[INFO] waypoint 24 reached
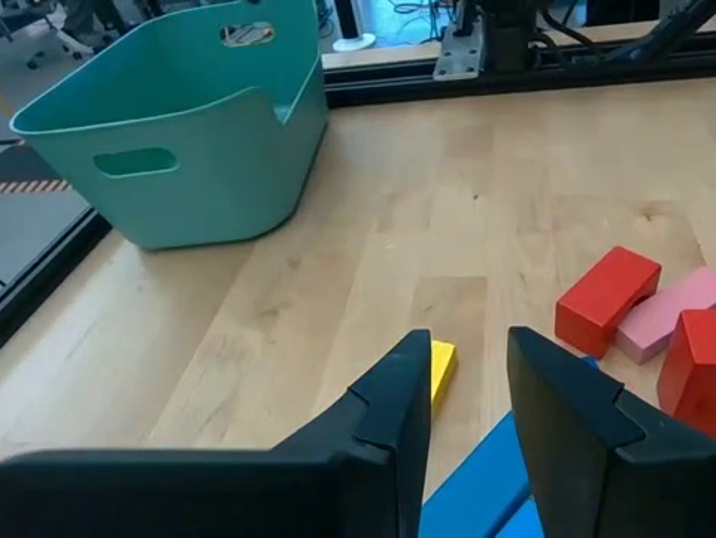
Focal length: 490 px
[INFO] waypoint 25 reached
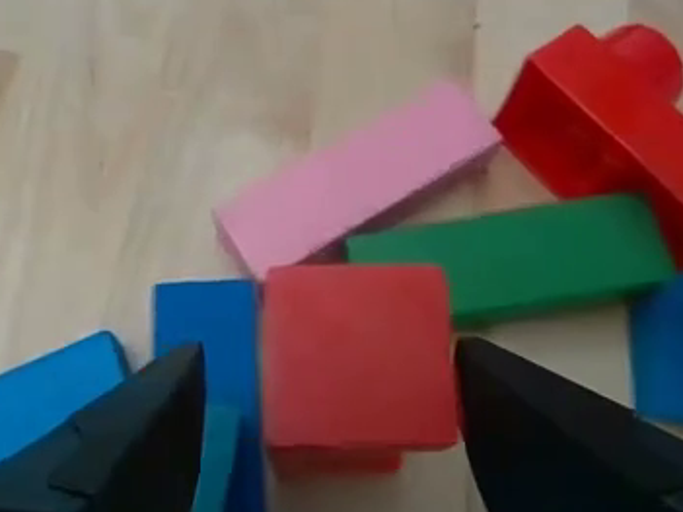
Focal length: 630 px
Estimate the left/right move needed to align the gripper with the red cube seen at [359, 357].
Right 4 mm
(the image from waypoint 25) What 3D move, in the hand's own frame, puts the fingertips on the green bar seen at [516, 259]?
Right 49 mm; up 6 mm; forward 45 mm
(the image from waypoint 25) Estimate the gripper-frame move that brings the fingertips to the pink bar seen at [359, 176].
Right 13 mm; up 23 mm; forward 64 mm
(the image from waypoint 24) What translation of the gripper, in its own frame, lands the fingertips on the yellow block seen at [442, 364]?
Left 1 mm; down 81 mm; forward 136 mm
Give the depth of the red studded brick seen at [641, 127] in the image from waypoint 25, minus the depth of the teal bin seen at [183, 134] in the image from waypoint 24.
-169 mm
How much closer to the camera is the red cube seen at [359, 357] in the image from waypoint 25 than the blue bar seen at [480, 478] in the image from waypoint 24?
120 mm
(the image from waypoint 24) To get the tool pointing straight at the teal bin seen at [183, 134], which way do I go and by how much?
Left 169 mm; up 34 mm
